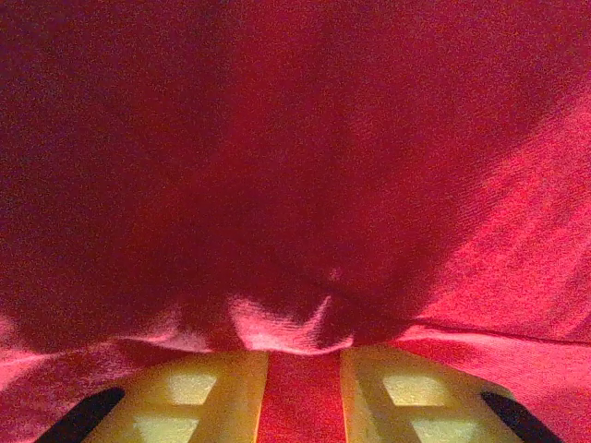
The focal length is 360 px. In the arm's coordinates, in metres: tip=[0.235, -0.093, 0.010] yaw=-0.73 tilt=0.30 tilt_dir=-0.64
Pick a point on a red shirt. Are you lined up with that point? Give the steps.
Red shirt: pixel (278, 166)
Going straight down, the gripper lands at: (300, 352)
Error right in the image ≈ -0.006 m
Error up in the image ≈ 0.053 m
Image right, in the arm's axes = (cos(yaw), sin(yaw)) = (cos(-0.73), sin(-0.73)) = (0.745, -0.667)
Image up, in the arm's axes = (-sin(yaw), cos(yaw)) = (0.667, 0.745)
Move = error right × image right + error up × image up = -0.006 × (0.745, -0.667) + 0.053 × (0.667, 0.745) = (0.031, 0.043) m
Target = tip + move = (0.235, -0.093) + (0.031, 0.043) = (0.266, -0.050) m
Length of the move = √(0.031² + 0.043²) = 0.053 m
Lined up (within 0.02 m)? 0.053 ≥ 0.02, so no
